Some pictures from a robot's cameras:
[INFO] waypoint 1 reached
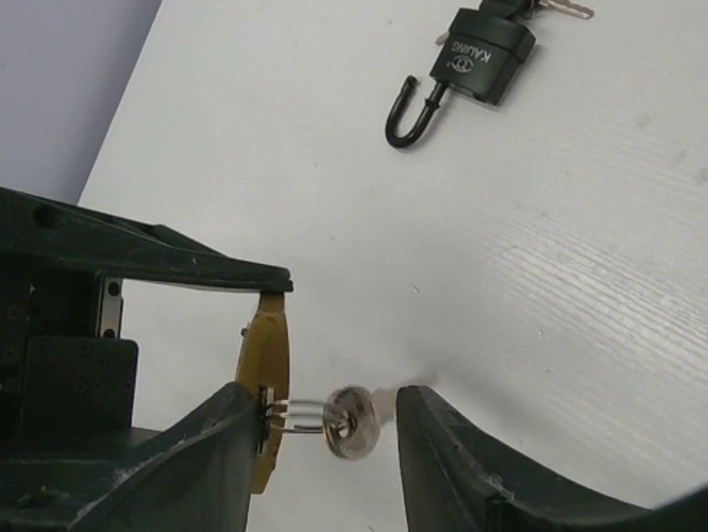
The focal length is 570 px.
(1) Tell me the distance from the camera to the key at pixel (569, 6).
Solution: Maybe 35.9 cm.
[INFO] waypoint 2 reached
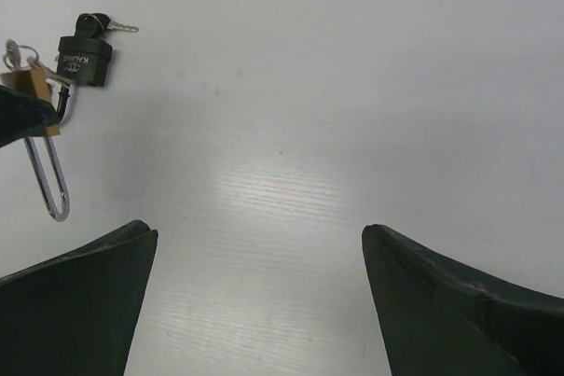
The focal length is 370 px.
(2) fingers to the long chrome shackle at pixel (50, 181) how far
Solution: Roughly 35.4 cm.
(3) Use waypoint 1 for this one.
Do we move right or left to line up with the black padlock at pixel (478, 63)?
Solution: My answer: right.
